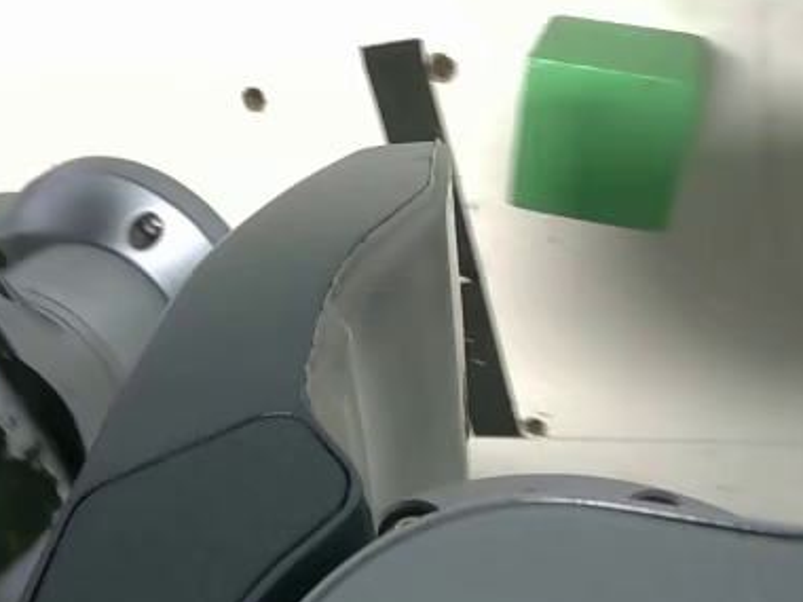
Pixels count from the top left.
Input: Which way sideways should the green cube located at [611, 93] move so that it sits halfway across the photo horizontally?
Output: left
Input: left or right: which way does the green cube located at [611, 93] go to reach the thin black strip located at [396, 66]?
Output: left
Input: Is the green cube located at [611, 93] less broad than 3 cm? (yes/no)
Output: No
